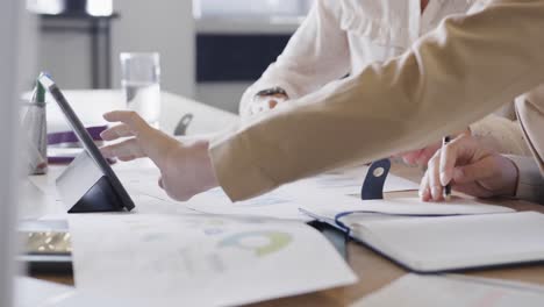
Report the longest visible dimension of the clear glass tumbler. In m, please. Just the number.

0.14

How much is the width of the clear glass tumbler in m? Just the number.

0.07

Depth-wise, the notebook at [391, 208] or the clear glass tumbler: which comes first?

notebook

